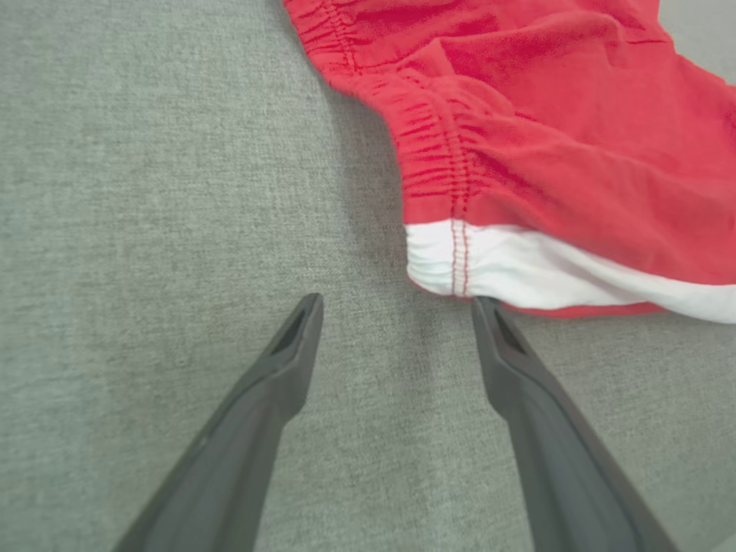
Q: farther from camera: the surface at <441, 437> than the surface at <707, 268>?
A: No
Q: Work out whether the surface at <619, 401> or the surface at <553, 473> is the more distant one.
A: It's the surface at <619, 401>.
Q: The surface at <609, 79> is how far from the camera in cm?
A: Close to 16.8 centimetres.
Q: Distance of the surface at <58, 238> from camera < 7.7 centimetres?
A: No
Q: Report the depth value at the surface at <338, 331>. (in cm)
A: The surface at <338, 331> sits about 11.6 centimetres away.
